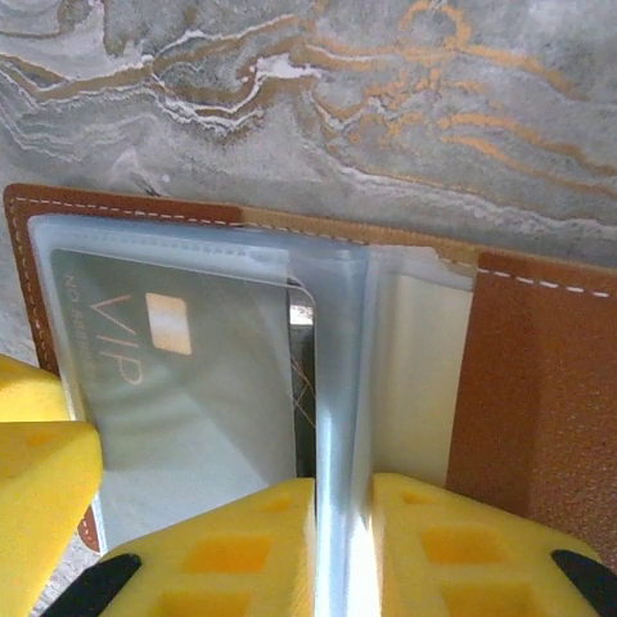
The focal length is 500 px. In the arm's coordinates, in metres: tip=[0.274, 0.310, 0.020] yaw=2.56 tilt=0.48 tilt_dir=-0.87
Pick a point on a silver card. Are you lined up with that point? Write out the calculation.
Silver card: at (172, 386)
Spot straight below the gripper: (346, 499)
Gap right in the picture ≈ -0.033 m
Gap up in the picture ≈ 0.020 m
Picture right, in the arm's axes = (cos(yaw), sin(yaw)) = (cos(2.56), sin(2.56)) = (-0.836, 0.549)
Picture up, in the arm's axes = (-sin(yaw), cos(yaw)) = (-0.549, -0.836)
Move = gap right * picture right + gap up * picture up = -0.033 * (-0.836, 0.549) + 0.020 * (-0.549, -0.836) = (0.017, -0.035) m
Goal = tip + move = (0.274, 0.310) + (0.017, -0.035) = (0.291, 0.275) m
Distance to move = sqrt(0.017^2 + (-0.035)^2) = 0.039 m
Lined up (within 0.02 m)? 0.039 >= 0.02, so no
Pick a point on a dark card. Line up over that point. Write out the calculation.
Dark card: at (302, 386)
Spot straight below the gripper: (346, 499)
Gap right in the picture ≈ -0.005 m
Gap up in the picture ≈ 0.024 m
Picture right, in the arm's axes = (cos(yaw), sin(yaw)) = (cos(2.56), sin(2.56)) = (-0.836, 0.549)
Picture up, in the arm's axes = (-sin(yaw), cos(yaw)) = (-0.549, -0.836)
Move = gap right * picture right + gap up * picture up = -0.005 * (-0.836, 0.549) + 0.024 * (-0.549, -0.836) = (-0.009, -0.023) m
Goal = tip + move = (0.274, 0.310) + (-0.009, -0.023) = (0.265, 0.287) m
Distance to move = sqrt((-0.009)^2 + (-0.023)^2) = 0.025 m
Lined up before moving (within 0.02 m)? 0.025 >= 0.02, so no
